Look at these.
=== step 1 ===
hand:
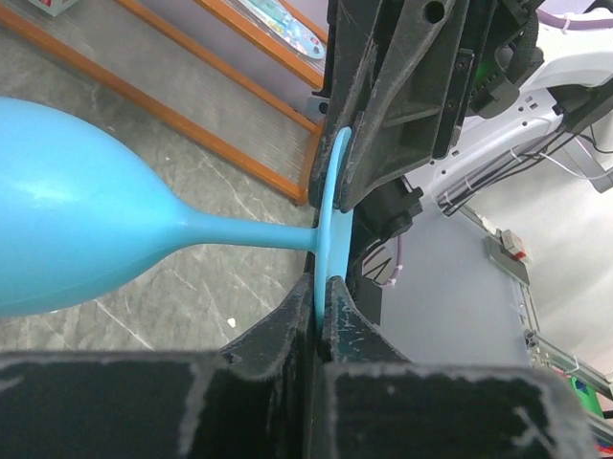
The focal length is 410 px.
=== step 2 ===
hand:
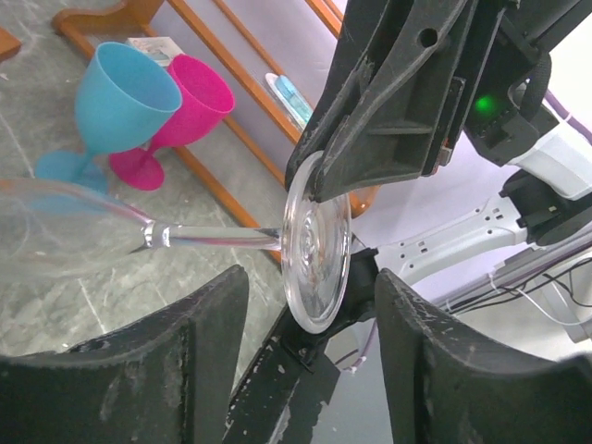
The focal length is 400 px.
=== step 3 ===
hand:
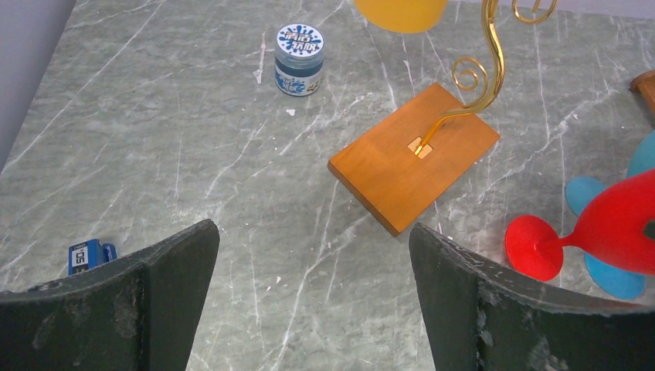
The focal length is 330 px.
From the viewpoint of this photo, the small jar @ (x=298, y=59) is 40.5 centimetres away.
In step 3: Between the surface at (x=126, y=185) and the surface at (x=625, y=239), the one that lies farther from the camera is the surface at (x=126, y=185).
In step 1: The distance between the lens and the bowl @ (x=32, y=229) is 12.5 centimetres.
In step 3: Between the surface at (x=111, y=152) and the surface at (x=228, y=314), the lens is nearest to the surface at (x=228, y=314).
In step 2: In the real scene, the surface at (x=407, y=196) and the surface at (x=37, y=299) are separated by 64.1 centimetres, point to point.
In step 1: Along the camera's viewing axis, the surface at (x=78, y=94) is 49.2 centimetres out.
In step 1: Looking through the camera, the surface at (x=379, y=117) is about 14.2 centimetres away.
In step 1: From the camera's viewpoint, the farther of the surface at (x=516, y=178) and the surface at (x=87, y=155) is the surface at (x=516, y=178).
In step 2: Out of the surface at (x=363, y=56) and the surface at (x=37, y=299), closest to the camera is the surface at (x=363, y=56).
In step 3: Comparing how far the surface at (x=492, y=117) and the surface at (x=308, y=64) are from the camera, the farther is the surface at (x=492, y=117).
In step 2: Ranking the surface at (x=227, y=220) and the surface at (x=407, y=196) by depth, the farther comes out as the surface at (x=407, y=196).
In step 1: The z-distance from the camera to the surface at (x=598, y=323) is 140.2 centimetres.
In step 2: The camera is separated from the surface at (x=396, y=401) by 9.9 centimetres.
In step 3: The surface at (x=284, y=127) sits 43.7 centimetres from the camera.
